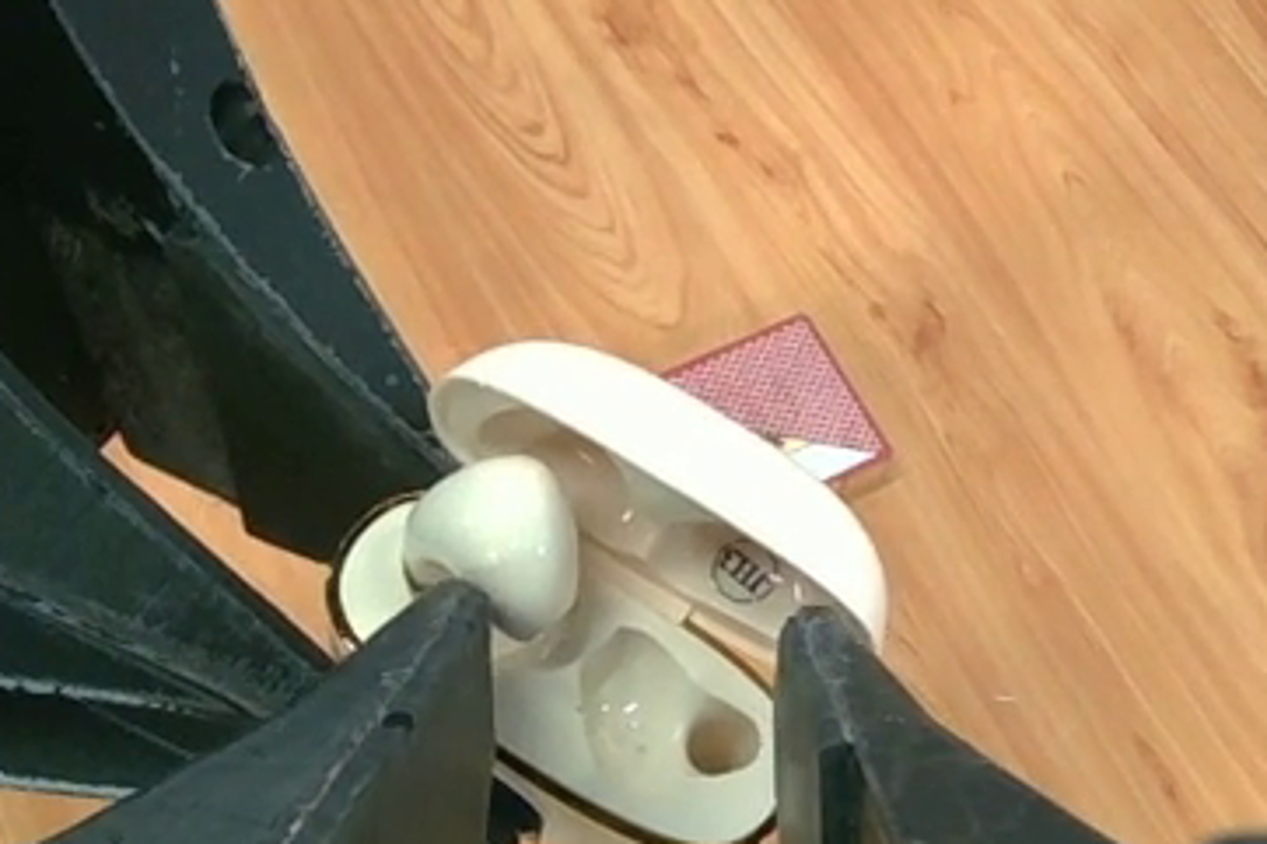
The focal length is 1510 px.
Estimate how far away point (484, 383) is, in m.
0.150
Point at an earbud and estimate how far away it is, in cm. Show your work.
Position in the image: (491, 527)
Edge pixels: (424, 495), (579, 576)
Apparent size = √((579 − 424)² + (576 − 495)²) = 175 px
Physical size ≈ 1.7 cm
Distance = focal length × physical size ÷ apparent size = 1510 × 1.7 ÷ 175 = 14.7 cm
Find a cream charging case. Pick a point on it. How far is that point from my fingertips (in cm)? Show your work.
Where the fingertips would meet: pixel (628, 622), depth ≈ 14.9 cm
Cream charging case: pixel (729, 544), depth ≈ 14.6 cm
Ahead = object depth − fingertip depth = 14.6 − 14.9 = -0.3 cm
Right of the fingertips ≈ 1.0 cm
Down from the fingertips ≈ -0.8 cm
Straight-line distance = √(ahead² + right² + down²) = √((-0.3)² + 1.0² + (-0.8)²) = 1.3 cm
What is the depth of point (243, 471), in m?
0.184
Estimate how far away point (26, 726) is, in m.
0.171
